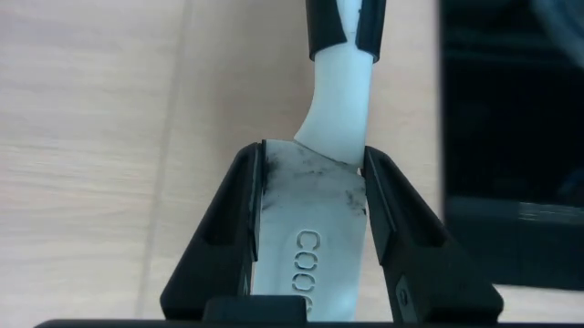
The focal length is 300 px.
What's the depth to pixel x=550, y=91, in millimetres? Reply in plain English.
Its depth is about 244 mm.
Estimate the distance between the camera and pixel x=523, y=159. (in millimetres) Reply in plain English.
230 mm or so.
Report the depth value at pixel x=411, y=164. (in millimetres) Reply in plain English.
Around 227 mm.
Could you check if pixel x=525, y=157 is closer to the camera than 100 mm?
No
Is pixel x=83, y=167 less than 400 mm from the camera?
Yes
Compute the norm of the vector from pixel x=523, y=159 to pixel x=411, y=164. (in millimetres) Reply in plain English.
Best guess: 89 mm.
Camera-to-pixel x=477, y=46 range, in millimetres? Reply in plain English.
I'd say 250 mm.
Give me the range from the camera to pixel x=192, y=158. (in millimetres) Reply in plain English.
Around 222 mm.
